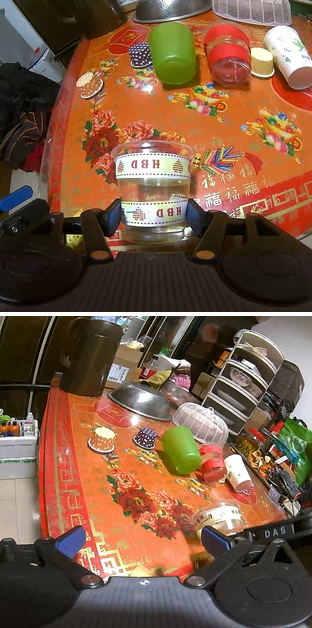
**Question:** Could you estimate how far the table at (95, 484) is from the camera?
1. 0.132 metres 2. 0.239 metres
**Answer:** 2. 0.239 metres

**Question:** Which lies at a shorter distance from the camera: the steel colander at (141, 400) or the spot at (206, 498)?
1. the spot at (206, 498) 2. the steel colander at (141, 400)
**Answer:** 1. the spot at (206, 498)

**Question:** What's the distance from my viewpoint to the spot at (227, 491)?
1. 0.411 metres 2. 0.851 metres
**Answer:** 1. 0.411 metres

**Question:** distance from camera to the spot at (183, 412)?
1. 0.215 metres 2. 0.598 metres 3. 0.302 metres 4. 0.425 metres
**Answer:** 2. 0.598 metres

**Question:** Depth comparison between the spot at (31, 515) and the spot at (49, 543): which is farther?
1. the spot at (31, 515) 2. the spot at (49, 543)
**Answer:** 1. the spot at (31, 515)

